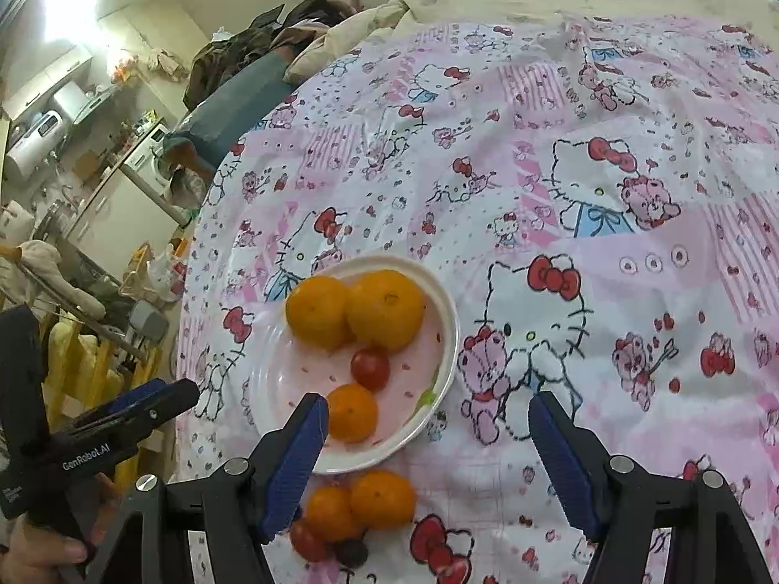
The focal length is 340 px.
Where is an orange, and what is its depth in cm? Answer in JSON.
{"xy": [385, 304], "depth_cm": 25.0}
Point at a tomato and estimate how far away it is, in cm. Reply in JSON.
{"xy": [369, 364], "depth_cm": 25.4}
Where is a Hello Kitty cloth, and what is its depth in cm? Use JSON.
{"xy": [646, 215], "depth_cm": 23.0}
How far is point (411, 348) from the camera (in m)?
0.274
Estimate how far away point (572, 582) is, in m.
0.131
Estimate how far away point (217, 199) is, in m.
0.446
